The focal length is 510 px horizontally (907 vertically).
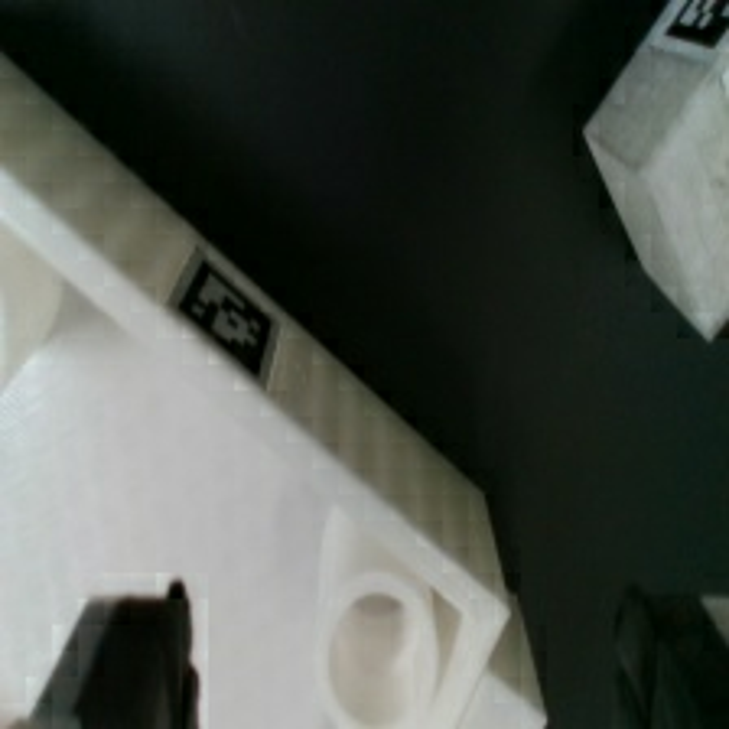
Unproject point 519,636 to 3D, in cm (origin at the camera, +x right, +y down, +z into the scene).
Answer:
(4.5, 4.7, 15.6)

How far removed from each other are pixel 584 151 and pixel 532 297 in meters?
0.025

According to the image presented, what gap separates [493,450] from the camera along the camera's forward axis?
157 mm

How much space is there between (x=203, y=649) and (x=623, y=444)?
13.7cm

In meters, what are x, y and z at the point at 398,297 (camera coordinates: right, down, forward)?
(0.008, -0.010, 0.145)

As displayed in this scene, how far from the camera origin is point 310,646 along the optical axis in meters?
0.169

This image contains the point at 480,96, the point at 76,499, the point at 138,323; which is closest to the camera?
the point at 138,323

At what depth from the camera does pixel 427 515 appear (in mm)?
133

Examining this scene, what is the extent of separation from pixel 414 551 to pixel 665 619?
2.40 inches

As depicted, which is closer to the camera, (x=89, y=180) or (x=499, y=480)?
(x=89, y=180)

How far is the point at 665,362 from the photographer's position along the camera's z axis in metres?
0.151

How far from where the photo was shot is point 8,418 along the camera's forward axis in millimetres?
147

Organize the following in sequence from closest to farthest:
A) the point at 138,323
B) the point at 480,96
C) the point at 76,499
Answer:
1. the point at 138,323
2. the point at 480,96
3. the point at 76,499

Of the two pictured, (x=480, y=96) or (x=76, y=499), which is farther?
(x=76, y=499)

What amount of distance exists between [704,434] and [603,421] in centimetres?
3.2

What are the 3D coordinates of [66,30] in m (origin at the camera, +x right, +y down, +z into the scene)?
(-0.075, -0.046, 0.128)

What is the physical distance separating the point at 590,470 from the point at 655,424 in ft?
0.066

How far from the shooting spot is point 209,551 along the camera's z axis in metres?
0.160

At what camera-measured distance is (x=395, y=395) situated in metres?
0.152

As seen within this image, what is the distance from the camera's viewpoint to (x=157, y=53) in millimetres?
129

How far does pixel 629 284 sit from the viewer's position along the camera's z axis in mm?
146

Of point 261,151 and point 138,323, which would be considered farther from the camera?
point 261,151

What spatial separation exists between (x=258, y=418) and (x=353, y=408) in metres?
0.030
